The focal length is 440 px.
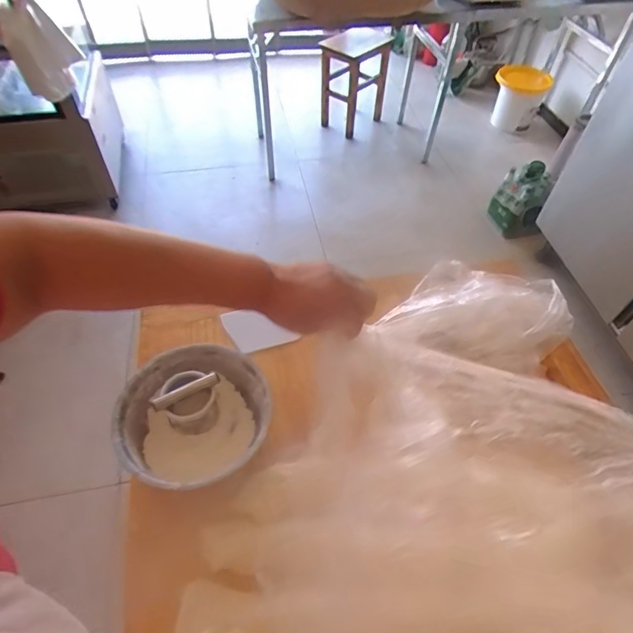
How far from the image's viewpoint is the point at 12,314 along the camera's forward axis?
35.3cm

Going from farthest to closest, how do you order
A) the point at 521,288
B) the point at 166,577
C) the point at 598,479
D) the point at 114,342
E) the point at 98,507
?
the point at 114,342 → the point at 98,507 → the point at 521,288 → the point at 166,577 → the point at 598,479

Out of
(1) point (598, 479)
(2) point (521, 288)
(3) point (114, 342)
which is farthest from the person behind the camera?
(3) point (114, 342)

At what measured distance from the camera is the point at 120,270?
0.379 metres

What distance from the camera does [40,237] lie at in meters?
0.343

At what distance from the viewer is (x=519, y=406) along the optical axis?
420 mm

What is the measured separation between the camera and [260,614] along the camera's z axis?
0.544 meters

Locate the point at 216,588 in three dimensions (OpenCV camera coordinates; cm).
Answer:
(-12.7, 34.6, 56.4)

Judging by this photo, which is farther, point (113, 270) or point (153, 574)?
point (153, 574)

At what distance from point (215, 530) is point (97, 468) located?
3.654 feet

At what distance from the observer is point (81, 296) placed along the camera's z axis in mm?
371

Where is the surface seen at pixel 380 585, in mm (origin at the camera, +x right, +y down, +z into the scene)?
(81, 340, 560)

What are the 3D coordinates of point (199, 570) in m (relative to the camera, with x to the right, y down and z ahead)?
(-0.154, 0.335, 0.585)

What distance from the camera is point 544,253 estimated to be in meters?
2.128

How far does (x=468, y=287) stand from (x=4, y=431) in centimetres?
157.1

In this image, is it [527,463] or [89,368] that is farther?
[89,368]

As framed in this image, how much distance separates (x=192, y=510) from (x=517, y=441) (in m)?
0.474

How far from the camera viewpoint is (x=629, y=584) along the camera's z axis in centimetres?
46.7

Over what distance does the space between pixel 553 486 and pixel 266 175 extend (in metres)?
2.615

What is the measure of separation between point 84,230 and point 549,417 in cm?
44.1

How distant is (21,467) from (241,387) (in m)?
1.303

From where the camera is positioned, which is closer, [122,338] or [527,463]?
[527,463]

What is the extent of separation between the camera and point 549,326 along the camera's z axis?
0.769 metres
